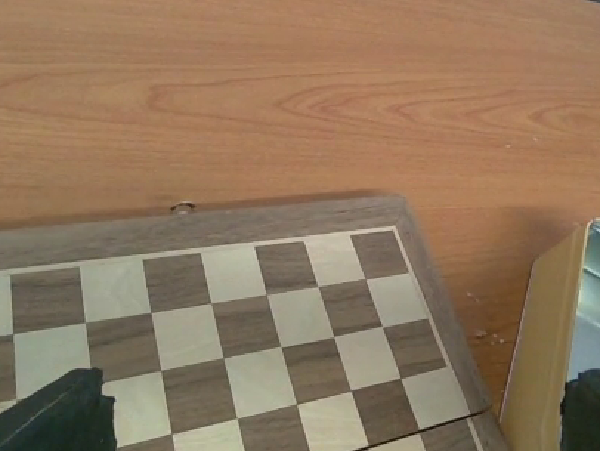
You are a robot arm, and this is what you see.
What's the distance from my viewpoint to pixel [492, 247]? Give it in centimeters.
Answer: 41.7 cm
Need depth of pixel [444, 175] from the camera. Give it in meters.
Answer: 0.438 m
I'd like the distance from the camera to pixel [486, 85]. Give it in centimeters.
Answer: 51.1 cm
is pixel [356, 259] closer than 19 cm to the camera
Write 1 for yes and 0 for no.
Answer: 0
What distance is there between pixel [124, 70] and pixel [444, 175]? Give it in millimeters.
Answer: 244 mm
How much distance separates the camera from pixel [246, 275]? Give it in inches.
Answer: 12.6 in
